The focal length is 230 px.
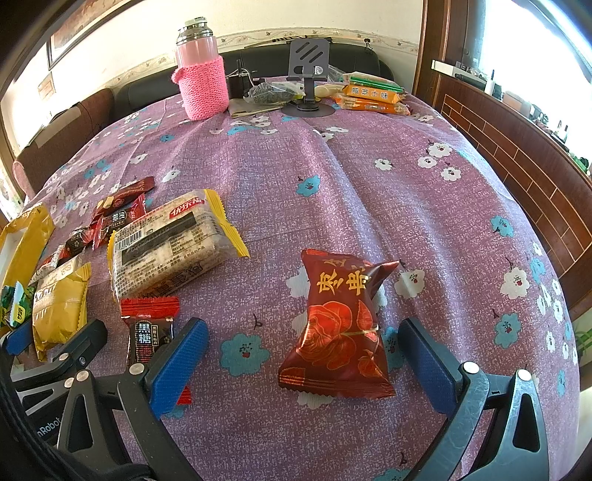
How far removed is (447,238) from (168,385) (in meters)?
0.183

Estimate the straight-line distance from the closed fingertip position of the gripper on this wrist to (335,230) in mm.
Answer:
58

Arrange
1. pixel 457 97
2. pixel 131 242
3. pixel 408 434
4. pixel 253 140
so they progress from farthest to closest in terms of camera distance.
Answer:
pixel 457 97
pixel 253 140
pixel 131 242
pixel 408 434

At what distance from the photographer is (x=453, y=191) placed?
0.535ft

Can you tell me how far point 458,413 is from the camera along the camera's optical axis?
0.041 metres

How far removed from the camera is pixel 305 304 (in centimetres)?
12.0

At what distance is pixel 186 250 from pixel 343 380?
0.106 m

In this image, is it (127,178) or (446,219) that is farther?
(127,178)

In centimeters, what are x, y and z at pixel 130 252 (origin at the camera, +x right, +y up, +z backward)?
(-11.2, 0.1, -11.9)

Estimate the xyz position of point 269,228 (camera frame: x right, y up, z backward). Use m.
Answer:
(-0.021, 0.017, -0.152)

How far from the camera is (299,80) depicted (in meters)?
0.264

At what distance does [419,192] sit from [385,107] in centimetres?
20.1

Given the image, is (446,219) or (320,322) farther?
(446,219)

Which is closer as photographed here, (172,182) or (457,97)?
(172,182)

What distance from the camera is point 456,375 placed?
5.7 cm

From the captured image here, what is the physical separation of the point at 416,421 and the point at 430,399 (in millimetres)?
26

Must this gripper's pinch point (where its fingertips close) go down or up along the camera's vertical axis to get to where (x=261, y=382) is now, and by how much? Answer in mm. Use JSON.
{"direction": "down", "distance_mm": 25}

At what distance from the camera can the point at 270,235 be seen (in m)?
0.149

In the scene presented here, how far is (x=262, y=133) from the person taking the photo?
0.797 ft

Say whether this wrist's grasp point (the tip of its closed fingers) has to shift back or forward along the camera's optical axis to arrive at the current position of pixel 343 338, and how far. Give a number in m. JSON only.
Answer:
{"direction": "back", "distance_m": 0.050}

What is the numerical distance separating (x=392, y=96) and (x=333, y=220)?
26.2 centimetres

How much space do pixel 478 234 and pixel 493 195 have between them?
4.9 cm

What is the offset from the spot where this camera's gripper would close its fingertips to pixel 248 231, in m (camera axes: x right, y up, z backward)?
(-0.037, 0.052, -0.023)

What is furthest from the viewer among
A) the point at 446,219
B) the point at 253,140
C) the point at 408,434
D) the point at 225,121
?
the point at 225,121

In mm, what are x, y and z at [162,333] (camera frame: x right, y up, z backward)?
(-70, -40, -95)

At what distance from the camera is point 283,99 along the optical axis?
11.77 inches

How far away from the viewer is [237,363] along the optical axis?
0.332 feet
